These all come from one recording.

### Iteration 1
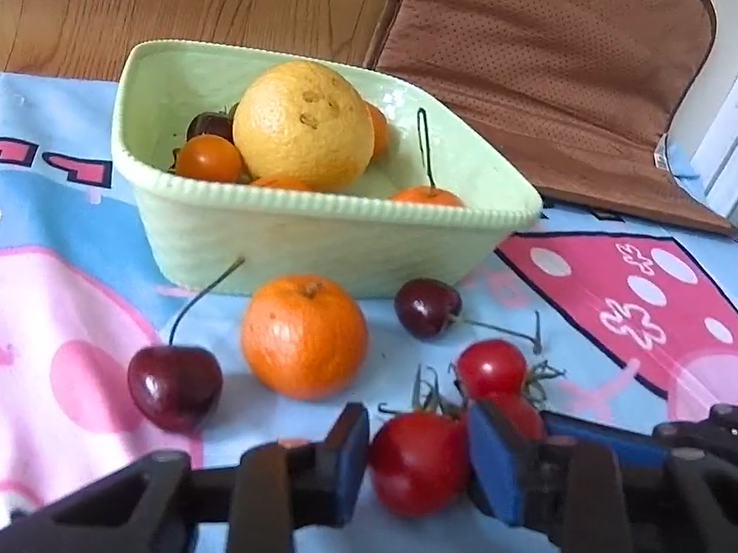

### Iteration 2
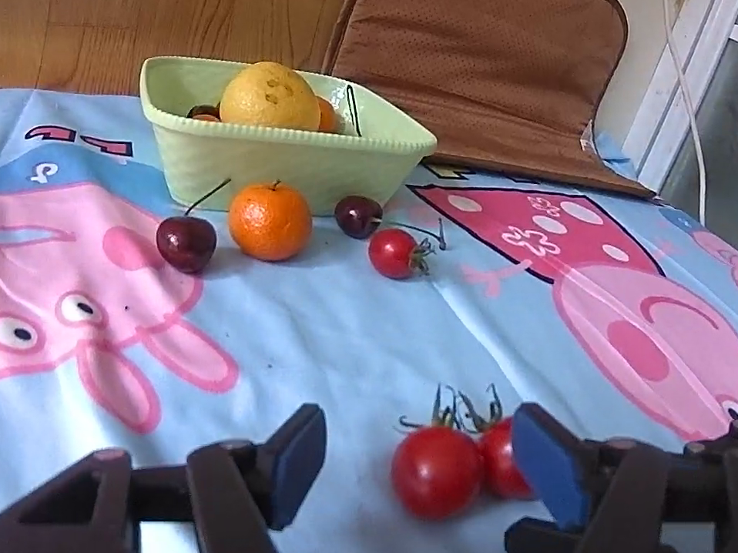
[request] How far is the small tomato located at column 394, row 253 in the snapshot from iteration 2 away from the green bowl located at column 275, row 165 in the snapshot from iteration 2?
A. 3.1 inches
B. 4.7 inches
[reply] A
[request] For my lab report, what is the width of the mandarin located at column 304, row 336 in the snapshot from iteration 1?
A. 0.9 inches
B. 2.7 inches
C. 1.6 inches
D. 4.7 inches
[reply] C
